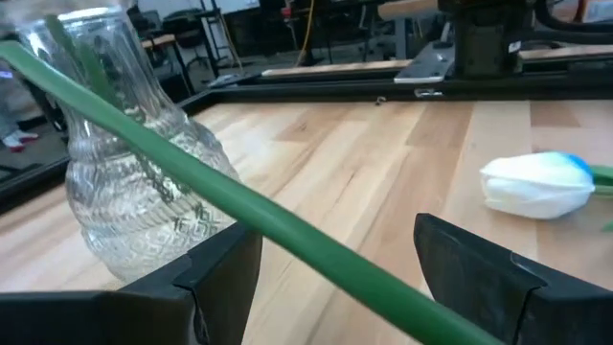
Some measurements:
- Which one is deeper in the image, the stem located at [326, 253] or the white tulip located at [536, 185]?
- That would be the white tulip.
